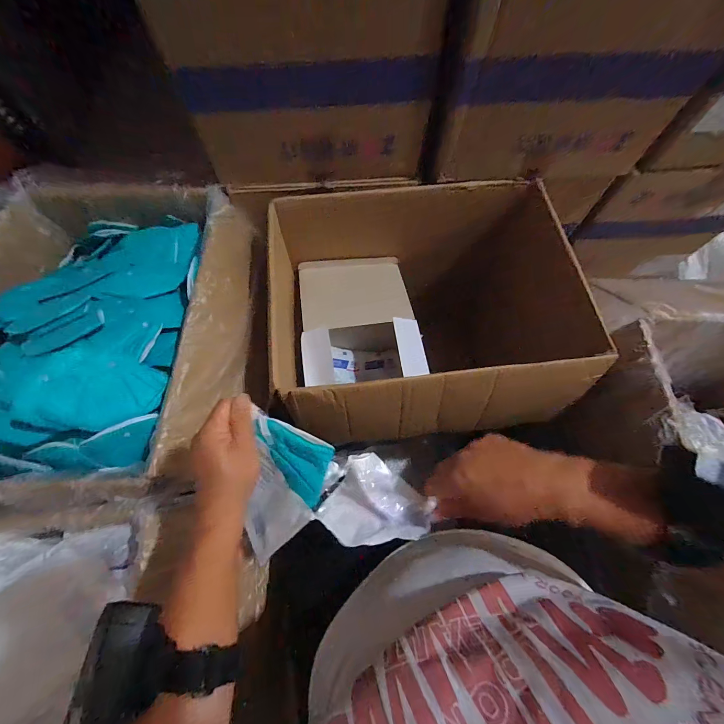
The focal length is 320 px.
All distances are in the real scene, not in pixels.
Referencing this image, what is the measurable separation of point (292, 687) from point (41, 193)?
3.320ft

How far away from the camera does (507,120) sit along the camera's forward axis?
0.564 m

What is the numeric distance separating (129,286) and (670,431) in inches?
37.19

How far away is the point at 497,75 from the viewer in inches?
19.68

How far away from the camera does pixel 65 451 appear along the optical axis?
0.472 m

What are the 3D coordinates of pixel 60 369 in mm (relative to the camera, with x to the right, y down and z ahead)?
(-424, 10, 450)

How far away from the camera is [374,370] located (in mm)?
868

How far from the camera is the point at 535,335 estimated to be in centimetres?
69.2

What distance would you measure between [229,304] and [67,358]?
0.250m

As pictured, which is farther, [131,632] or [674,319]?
[674,319]

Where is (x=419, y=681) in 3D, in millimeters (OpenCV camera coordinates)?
(36, 203, 203)

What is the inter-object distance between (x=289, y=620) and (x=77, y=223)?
90.8 centimetres

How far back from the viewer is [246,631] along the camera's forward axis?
17.46 inches

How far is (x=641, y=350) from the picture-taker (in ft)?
1.702

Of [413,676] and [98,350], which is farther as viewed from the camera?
[98,350]

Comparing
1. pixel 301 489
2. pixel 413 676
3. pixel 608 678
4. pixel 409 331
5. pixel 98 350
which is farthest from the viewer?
pixel 409 331

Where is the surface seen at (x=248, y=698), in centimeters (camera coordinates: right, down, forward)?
(-14.4, 42.5, 40.4)

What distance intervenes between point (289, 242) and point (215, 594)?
0.720m

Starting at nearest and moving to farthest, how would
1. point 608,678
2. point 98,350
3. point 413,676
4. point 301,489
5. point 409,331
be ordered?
point 608,678
point 413,676
point 301,489
point 98,350
point 409,331

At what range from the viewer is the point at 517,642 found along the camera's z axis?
0.206 metres

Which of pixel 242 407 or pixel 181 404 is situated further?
pixel 181 404

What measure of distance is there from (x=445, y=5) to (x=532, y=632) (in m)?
0.756

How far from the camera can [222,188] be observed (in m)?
0.651
